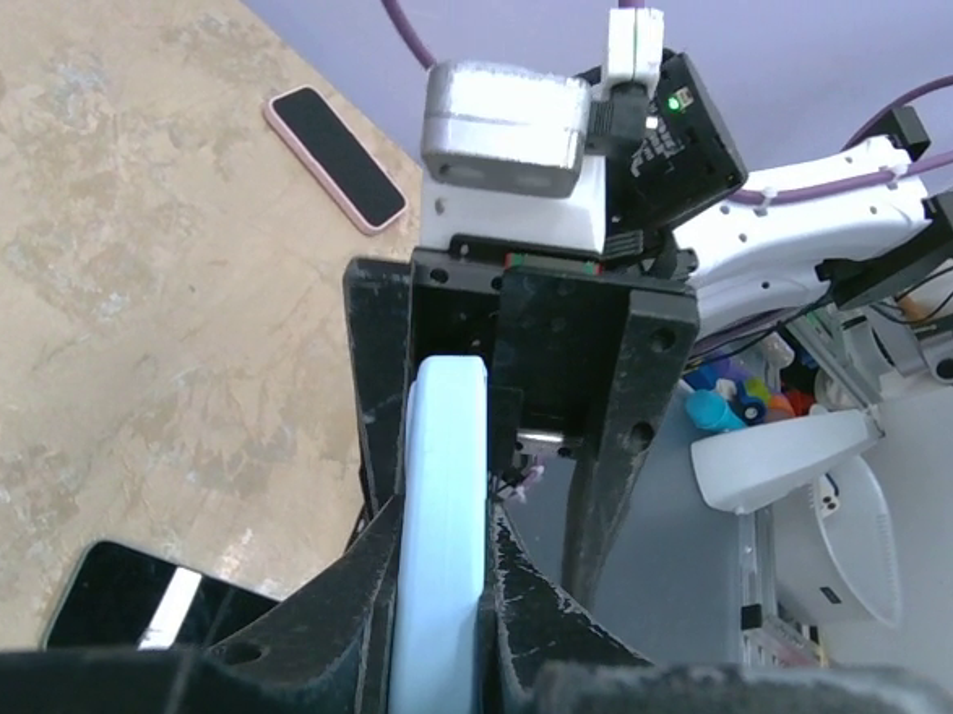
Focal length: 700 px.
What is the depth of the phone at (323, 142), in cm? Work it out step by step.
Physical span ≈ 15.4 cm
Opposite edges: (281, 94), (392, 223)
Apparent span = sqrt((392 - 281)^2 + (223 - 94)^2) = 170 px
Depth = focal length * physical span / apparent span = 700 * 15.4 / 170 = 63.4 cm
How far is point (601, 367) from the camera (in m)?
0.227
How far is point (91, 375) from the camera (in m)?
0.441
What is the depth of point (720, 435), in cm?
88.8
